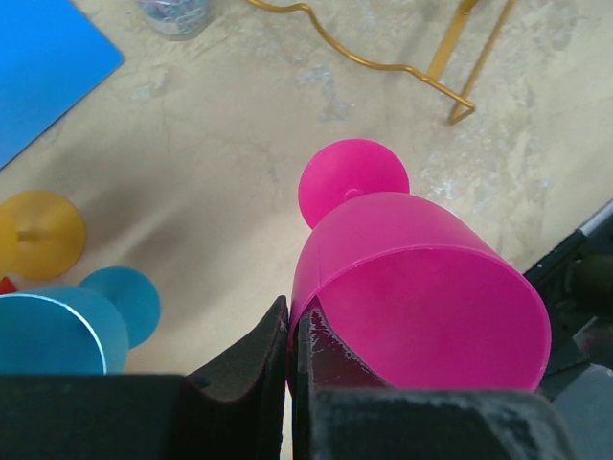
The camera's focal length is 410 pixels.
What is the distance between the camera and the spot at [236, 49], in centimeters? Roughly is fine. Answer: It's roughly 37 centimeters from the lens.
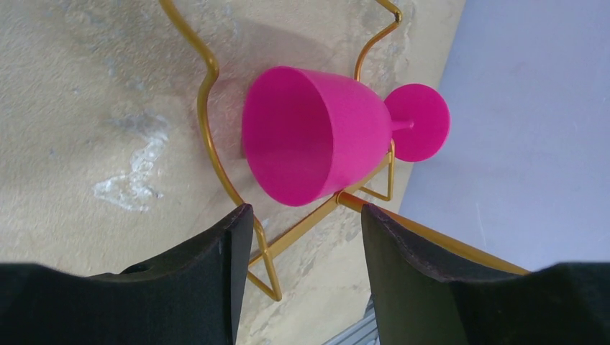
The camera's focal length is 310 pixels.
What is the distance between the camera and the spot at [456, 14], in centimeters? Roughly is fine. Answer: It's roughly 37 centimeters from the lens.
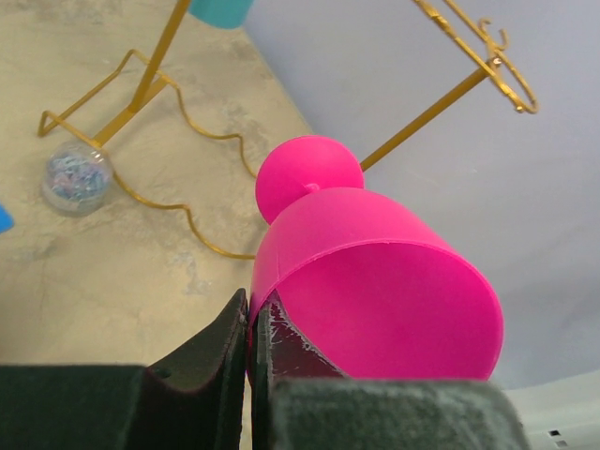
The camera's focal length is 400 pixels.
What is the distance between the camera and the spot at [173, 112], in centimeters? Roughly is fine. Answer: It's roughly 54 centimeters from the lens.
